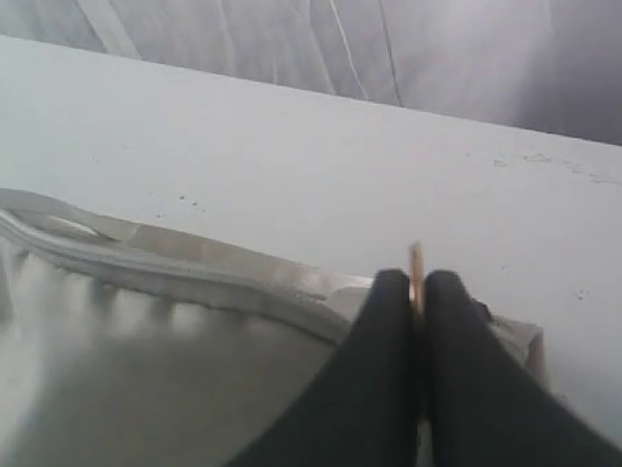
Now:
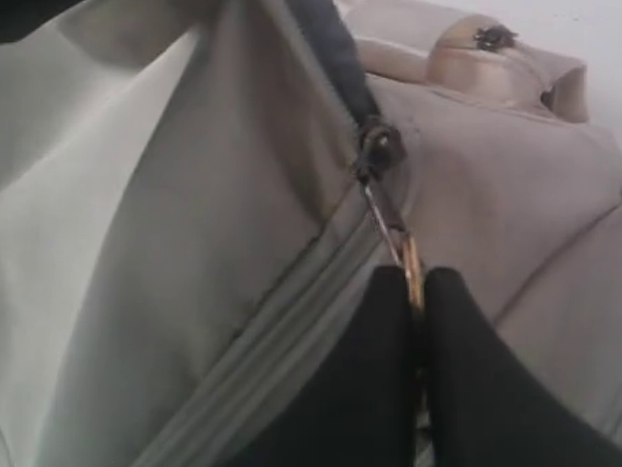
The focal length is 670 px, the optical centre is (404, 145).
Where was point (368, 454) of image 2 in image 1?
on the gripper
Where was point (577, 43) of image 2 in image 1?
[512, 292]
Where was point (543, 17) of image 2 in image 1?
[473, 267]
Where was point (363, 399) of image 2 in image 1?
on the gripper
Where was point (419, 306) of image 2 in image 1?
on the gripper
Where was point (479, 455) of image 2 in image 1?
on the gripper
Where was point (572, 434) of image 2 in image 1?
on the gripper
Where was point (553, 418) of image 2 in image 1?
on the gripper
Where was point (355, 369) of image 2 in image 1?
on the gripper
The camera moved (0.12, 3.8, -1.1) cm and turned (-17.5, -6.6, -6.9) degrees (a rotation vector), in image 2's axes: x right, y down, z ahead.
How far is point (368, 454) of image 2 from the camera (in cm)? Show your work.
Match in image 1: it moves with the camera, so can't triangulate
Estimated depth ≈ 6.7 cm
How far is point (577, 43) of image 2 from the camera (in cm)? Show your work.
Match in image 1: (512, 292)
Lens distortion: small
With the camera's turn undone = (512, 292) rotated by (17.5, 6.6, 6.9) degrees = (584, 103)
Parallax in y = 103 − 43 = 60 px
Pixels from centre = 103 − 145 = -42 px
Depth = (focal length × move down − pixels from centre × move ahead) / parallax = (670 × 3.8 − (-42) × (-1.1)) / 60 = (2546 − 46.2) / 60 = 2499.8 / 60 = 41.7 cm
